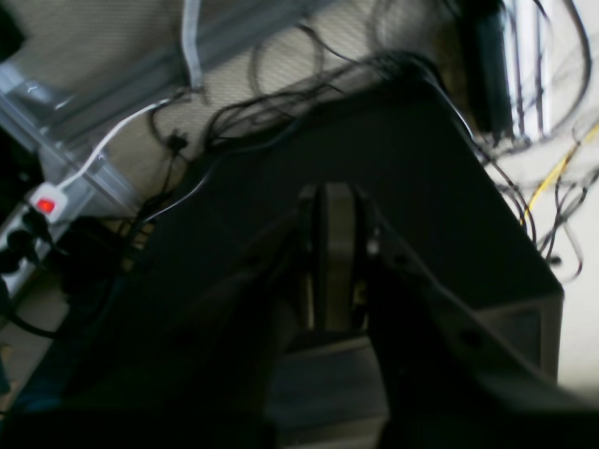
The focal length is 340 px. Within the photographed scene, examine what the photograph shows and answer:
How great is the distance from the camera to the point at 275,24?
1.561 ft

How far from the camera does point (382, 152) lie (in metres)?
0.397

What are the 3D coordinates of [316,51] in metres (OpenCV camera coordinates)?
(0.029, -0.272, 0.534)

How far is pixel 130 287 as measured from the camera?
42.1cm

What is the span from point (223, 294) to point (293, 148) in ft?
1.491

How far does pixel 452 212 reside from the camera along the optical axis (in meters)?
0.275

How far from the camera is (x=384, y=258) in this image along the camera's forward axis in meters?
0.083

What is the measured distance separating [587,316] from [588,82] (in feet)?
2.259

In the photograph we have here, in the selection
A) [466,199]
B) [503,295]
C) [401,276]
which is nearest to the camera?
[401,276]

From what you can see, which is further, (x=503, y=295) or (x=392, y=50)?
(x=392, y=50)

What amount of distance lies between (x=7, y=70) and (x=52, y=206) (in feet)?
0.715

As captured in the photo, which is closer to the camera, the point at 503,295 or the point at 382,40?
the point at 503,295

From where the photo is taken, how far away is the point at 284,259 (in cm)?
8.8

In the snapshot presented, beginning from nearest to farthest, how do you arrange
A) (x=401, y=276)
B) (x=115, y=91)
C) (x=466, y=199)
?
(x=401, y=276) → (x=466, y=199) → (x=115, y=91)

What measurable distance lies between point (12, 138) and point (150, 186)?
0.234 metres

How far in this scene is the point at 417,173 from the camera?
0.337m

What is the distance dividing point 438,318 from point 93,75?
0.685 m

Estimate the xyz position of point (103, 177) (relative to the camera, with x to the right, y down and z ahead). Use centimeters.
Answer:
(-38.8, -9.4, 71.6)

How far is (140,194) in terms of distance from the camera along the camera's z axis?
77.4 cm

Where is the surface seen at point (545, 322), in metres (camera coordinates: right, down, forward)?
(0.157, 0.063, 0.200)

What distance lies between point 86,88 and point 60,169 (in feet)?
0.561

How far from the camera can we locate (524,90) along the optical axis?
19.53 inches
